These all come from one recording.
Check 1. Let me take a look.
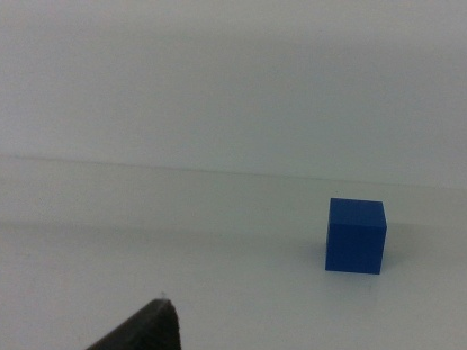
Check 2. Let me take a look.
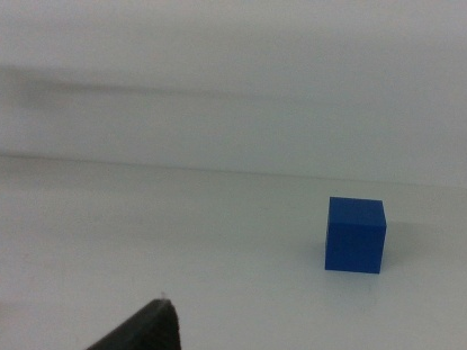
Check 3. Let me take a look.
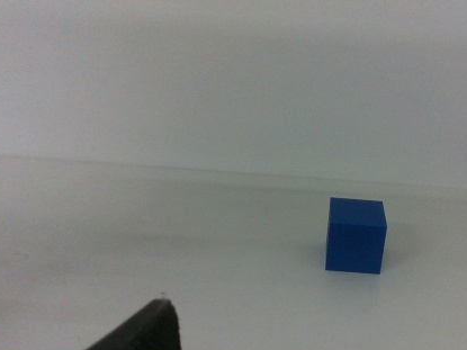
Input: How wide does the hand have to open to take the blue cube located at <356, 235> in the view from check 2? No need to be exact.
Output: About 0.05 m across.
